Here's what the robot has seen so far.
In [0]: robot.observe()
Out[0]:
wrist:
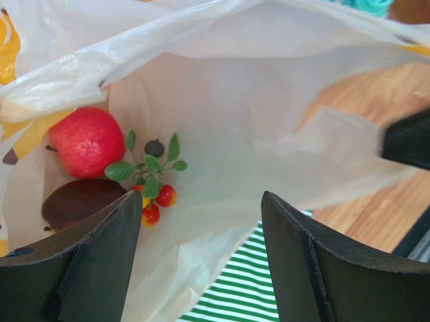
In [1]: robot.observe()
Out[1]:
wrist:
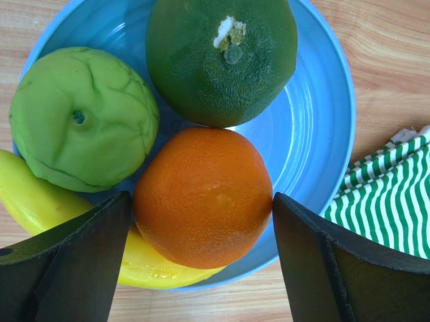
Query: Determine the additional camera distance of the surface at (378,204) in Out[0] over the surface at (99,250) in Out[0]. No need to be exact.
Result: 13 in.
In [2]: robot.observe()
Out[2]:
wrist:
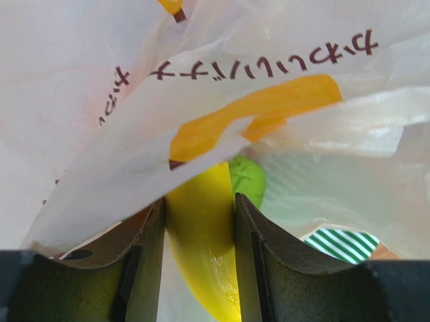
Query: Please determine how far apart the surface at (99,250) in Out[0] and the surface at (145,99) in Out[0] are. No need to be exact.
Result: 11 in.
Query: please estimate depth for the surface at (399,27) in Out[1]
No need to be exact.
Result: 8 in.
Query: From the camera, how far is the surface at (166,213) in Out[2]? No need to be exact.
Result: 5 in.
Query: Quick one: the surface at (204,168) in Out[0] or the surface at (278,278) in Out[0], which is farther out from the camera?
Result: The surface at (204,168) in Out[0].
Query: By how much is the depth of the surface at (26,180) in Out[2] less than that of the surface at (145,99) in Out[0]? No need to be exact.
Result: 4 in.
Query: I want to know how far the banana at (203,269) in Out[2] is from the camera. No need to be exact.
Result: 6 in.
